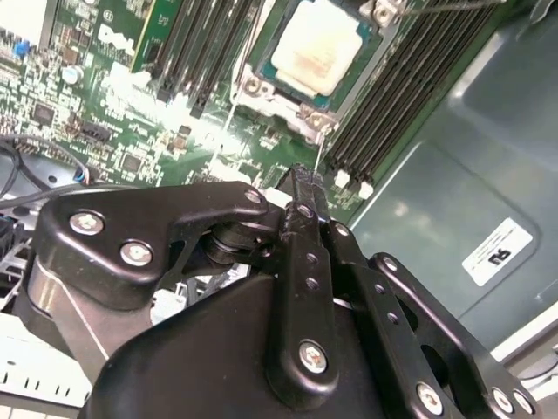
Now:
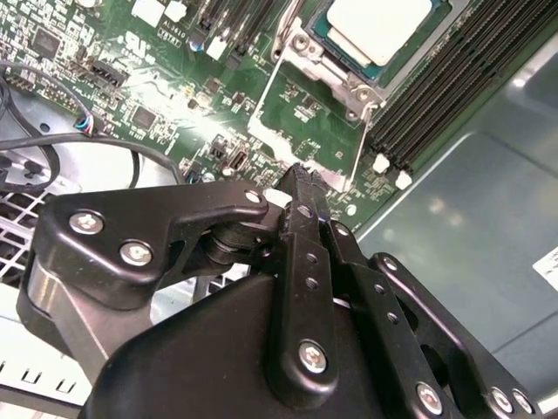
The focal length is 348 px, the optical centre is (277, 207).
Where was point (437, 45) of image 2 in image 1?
[376, 70]
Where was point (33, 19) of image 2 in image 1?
[31, 97]
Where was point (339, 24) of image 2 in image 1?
[283, 66]
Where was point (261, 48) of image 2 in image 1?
[222, 94]
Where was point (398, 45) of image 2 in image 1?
[339, 76]
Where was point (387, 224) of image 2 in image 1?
[359, 230]
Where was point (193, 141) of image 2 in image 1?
[176, 177]
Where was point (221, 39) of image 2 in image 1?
[183, 94]
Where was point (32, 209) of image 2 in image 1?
hidden
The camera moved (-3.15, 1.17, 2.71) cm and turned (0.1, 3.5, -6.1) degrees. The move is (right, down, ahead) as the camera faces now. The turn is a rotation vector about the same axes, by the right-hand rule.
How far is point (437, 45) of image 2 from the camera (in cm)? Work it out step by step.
Match in image 1: (376, 70)
Lens distortion: small
With the camera's turn undone = (376, 70) rotated by (-0.1, -3.5, 6.1) degrees = (367, 83)
Disparity in x = 367 - 437 = -70 px
Pixels from centre = 367 - 277 = 90 px
Depth = (focal length × move right - pixels from centre × move ahead) / disparity = (348 × (-3.15) - 90 × 2.71) / (-70) = (-1096.2 - 243.9) / (-70) = -1340.1 / (-70) = 19.1 cm
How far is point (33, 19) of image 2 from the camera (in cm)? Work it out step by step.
Match in image 1: (31, 97)
Lens distortion: small
With the camera's turn undone = (31, 97) rotated by (-0.1, -3.5, 6.1) degrees = (12, 65)
Disparity in y = 65 - 19 = 46 px
Pixels from centre = 65 - 207 = -142 px
Depth = (focal length × move down - pixels from centre × move ahead) / disparity = (348 × 1.17 - (-142) × 2.71) / 46 = (407.16 - (-384.82)) / 46 = 791.98 / 46 = 17.2 cm
